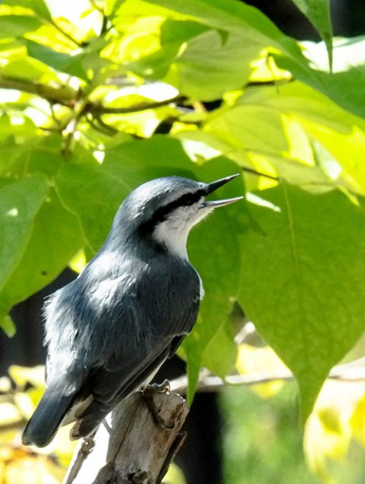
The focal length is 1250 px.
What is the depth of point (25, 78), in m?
0.396
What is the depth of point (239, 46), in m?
0.383
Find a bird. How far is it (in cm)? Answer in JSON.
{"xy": [122, 309], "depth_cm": 42.9}
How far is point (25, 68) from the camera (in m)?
0.395
